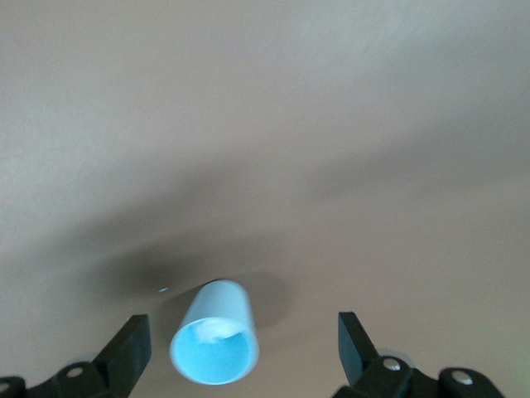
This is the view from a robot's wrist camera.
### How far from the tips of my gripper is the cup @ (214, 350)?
Approx. 7.8 inches.

